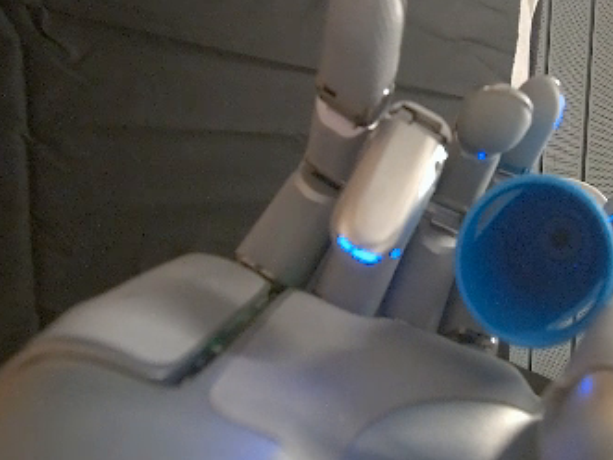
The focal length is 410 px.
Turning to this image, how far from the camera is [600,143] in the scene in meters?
0.890

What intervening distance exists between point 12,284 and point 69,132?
0.149m

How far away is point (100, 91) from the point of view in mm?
498

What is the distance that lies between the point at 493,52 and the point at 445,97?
0.148 meters

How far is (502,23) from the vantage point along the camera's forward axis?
2.325 ft

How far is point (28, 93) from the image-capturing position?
0.479m

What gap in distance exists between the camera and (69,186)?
501 mm

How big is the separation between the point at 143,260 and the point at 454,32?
574 mm

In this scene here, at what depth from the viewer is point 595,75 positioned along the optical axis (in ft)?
2.884

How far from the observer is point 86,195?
0.508 m

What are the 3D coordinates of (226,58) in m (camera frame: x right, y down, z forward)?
(-0.089, -0.193, 0.538)

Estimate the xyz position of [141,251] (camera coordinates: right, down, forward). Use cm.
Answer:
(-17.8, 2.2, 53.5)

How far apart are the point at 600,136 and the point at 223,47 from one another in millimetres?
905

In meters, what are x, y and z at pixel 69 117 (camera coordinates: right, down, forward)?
(-0.229, -0.106, 0.492)

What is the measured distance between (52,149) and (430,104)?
50.6 centimetres

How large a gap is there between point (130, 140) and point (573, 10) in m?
1.035

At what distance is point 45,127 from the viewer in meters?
0.486

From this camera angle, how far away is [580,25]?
35.14 inches
